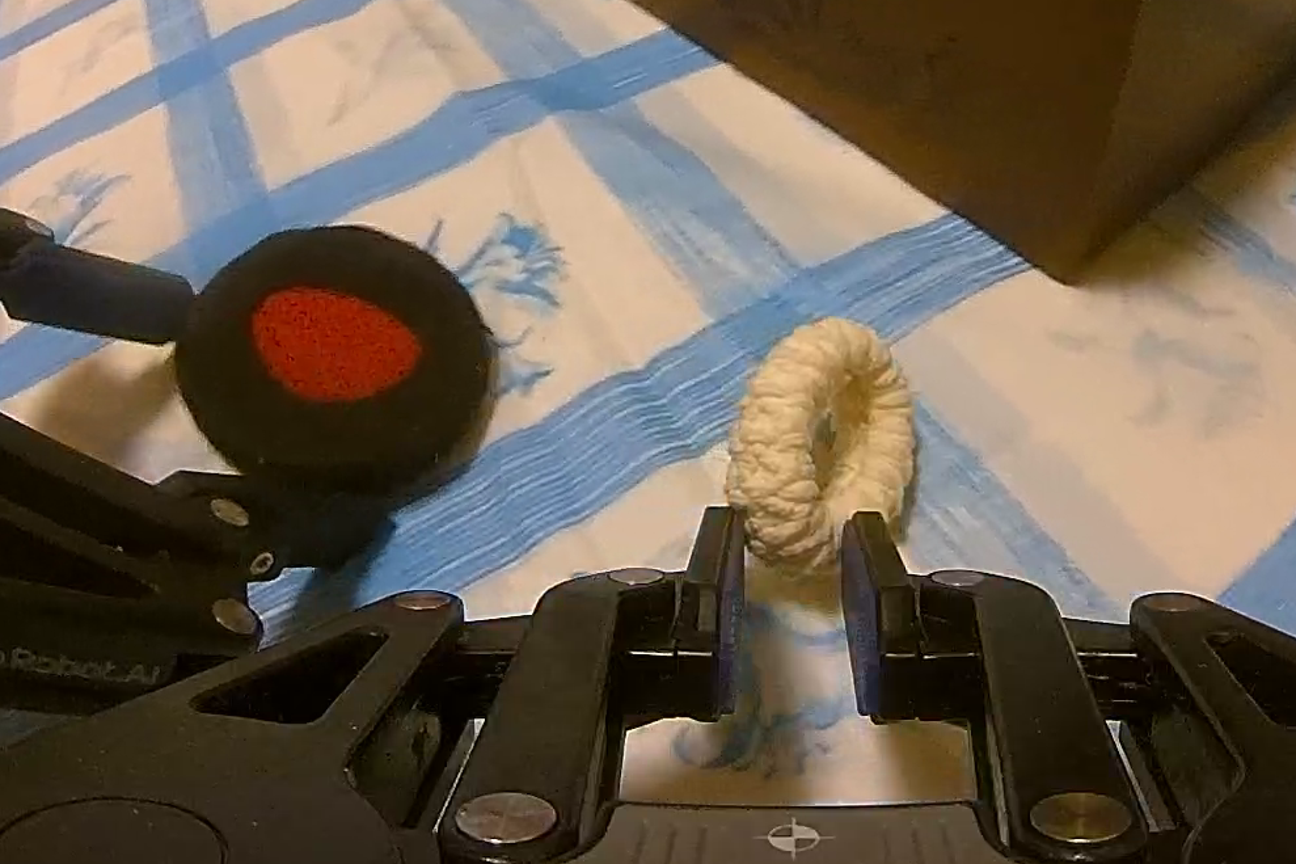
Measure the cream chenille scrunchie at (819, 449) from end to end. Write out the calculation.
Actual size ~ 4.2 cm
Endpoints: (783, 568), (864, 327)
Size in the image = sqrt((864 - 783)**2 + (568 - 327)**2) = 254 px
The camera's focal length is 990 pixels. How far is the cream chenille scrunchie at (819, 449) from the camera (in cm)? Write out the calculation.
Depth = focal length * actual size / size in the image = 990 * 4.2 / 254 = 16.4 cm
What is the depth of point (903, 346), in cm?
21.8
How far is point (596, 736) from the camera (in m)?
0.07
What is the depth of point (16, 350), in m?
0.22
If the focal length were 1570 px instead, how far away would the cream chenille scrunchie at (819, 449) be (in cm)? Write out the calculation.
Depth = focal length * actual size / size in the image = 1570 * 4.2 / 254 = 26.0 cm
